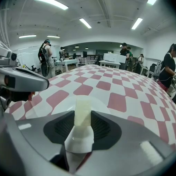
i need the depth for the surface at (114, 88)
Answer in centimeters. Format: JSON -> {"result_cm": 24}
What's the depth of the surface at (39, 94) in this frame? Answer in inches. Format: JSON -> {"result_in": 7}
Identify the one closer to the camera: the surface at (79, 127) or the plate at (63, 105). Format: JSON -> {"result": "surface at (79, 127)"}
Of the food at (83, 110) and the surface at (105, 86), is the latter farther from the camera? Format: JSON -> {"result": true}
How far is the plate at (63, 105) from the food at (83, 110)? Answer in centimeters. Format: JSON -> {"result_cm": 7}
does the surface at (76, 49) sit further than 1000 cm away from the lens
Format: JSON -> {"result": false}
